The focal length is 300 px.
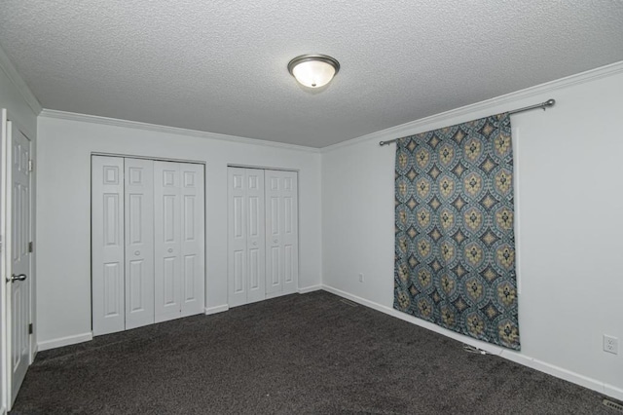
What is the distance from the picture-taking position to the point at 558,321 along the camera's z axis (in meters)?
2.49

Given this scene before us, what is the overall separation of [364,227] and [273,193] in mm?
1492

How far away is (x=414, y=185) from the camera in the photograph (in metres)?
3.55

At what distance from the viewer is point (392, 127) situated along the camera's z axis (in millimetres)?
3764

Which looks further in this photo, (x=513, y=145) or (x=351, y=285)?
(x=351, y=285)

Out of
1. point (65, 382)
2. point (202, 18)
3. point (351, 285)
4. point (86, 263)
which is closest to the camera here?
point (202, 18)

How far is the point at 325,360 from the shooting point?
2.76 metres

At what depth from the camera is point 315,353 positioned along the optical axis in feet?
9.53

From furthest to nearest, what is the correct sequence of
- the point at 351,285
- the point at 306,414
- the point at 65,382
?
the point at 351,285 > the point at 65,382 > the point at 306,414

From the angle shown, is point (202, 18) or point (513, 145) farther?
point (513, 145)

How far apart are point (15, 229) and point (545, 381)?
4271 millimetres

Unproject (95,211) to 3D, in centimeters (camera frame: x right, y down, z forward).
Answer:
(-238, 5, 334)

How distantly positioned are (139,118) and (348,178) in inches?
110

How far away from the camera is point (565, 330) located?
2451 millimetres

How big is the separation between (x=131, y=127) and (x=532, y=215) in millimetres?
4201

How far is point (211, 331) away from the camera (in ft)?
11.3

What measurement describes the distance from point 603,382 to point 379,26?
2.97 m

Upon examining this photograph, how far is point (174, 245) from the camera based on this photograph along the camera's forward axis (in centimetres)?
386

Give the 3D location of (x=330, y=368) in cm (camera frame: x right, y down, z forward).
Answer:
(16, 139, 262)

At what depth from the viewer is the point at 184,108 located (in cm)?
301

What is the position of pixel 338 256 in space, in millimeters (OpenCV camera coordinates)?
(423, 776, 4785)

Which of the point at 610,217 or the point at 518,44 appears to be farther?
the point at 610,217

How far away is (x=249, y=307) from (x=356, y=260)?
65.4 inches
